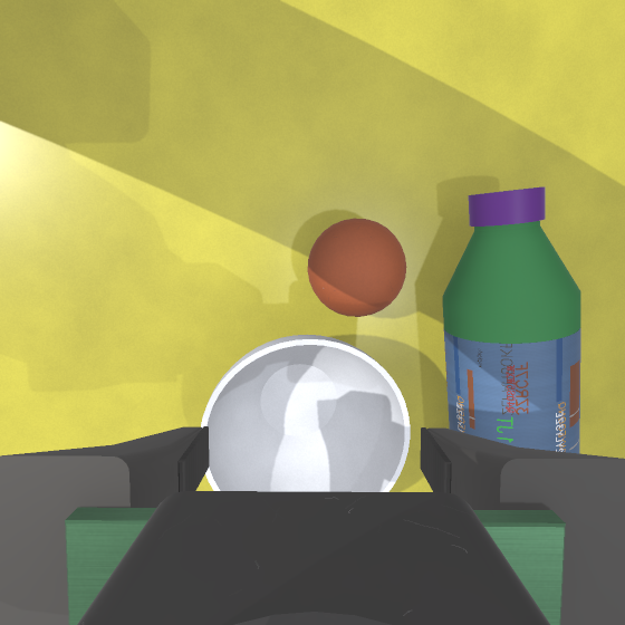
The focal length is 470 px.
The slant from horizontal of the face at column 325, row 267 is 49°.
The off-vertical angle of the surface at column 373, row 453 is 23°.
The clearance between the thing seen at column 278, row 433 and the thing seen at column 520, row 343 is 2.7 cm.
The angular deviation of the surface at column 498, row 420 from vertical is 52°.
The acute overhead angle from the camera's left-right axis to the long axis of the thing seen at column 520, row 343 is 83°.
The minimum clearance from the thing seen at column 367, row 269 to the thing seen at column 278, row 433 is 1.1 cm.
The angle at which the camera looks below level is 77°.
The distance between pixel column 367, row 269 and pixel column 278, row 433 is 10.2 cm.
